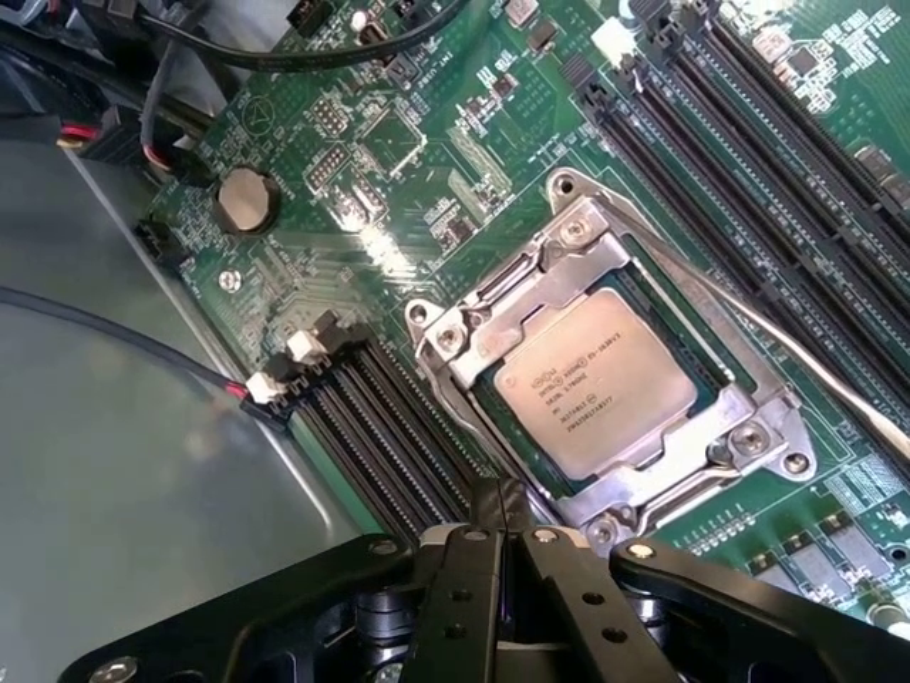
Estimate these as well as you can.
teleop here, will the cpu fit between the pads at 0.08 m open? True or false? True
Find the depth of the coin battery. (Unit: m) 0.181 m
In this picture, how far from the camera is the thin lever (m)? 0.129 m
